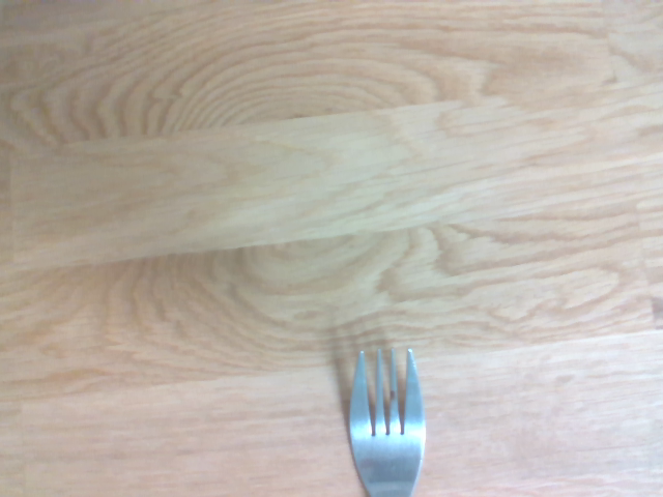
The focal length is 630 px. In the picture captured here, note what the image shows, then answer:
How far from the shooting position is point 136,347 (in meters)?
0.245

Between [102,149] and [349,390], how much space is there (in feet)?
0.451

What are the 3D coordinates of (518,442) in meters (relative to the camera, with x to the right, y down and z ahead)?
(0.070, 0.076, 0.240)

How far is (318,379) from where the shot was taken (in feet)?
0.797

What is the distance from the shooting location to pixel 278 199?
0.250 metres

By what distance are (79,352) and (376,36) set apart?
172 mm

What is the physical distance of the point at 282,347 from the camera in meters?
0.244

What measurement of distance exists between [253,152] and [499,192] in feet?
0.326

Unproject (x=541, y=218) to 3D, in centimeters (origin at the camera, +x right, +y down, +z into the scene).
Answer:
(8.2, -0.9, 24.8)

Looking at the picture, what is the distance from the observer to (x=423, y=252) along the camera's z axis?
247mm

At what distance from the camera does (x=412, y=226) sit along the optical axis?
248 mm

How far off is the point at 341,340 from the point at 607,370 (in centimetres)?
10.2

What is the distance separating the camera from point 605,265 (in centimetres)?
24.6

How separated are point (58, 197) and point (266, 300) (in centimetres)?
9.3

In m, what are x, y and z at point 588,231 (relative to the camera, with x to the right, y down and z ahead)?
(0.100, -0.005, 0.247)

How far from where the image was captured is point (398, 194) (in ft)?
0.819

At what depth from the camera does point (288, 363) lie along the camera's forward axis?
24.4 centimetres

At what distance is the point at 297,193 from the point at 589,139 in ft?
0.387
